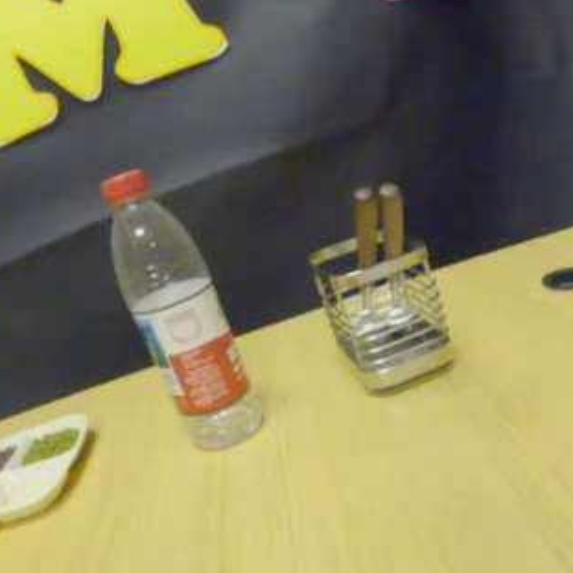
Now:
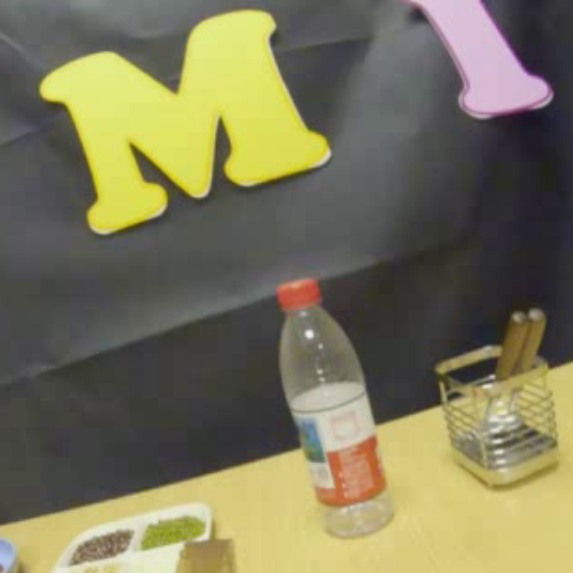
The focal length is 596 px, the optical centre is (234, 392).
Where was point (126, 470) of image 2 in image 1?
[42, 380]
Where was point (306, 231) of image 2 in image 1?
[206, 123]
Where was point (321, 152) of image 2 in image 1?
[217, 43]
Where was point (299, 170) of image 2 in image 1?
[194, 63]
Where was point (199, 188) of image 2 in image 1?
[90, 91]
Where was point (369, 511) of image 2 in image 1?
[235, 419]
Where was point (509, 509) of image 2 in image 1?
[392, 417]
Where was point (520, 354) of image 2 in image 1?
[378, 238]
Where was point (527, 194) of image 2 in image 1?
[455, 74]
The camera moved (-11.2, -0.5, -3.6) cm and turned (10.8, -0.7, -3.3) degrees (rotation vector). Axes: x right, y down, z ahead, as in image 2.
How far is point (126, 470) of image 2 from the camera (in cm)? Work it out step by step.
Same point in image 1: (42, 380)
Lens distortion: too large to triangulate
Estimated depth ~ 87.1 cm
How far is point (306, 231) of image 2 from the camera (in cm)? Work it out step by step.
Same point in image 1: (206, 123)
Lens distortion: too large to triangulate
Estimated depth ~ 80.6 cm
